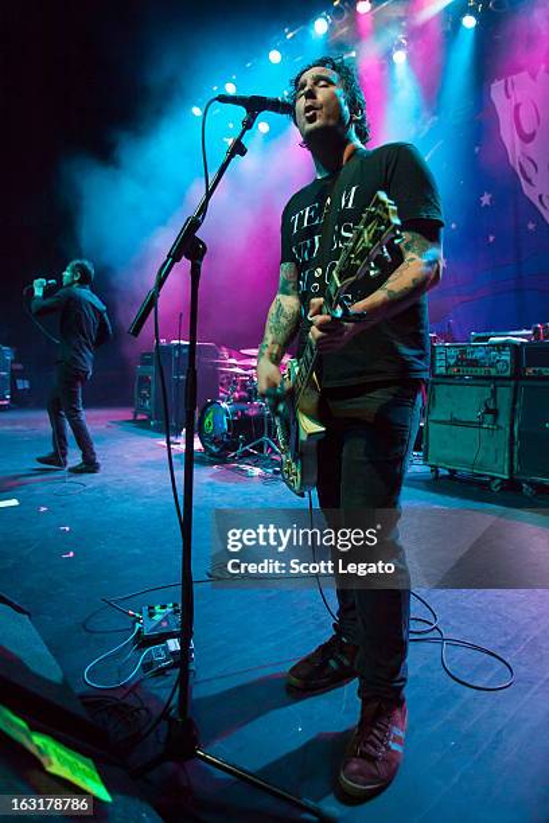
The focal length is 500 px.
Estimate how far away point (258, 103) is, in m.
2.051
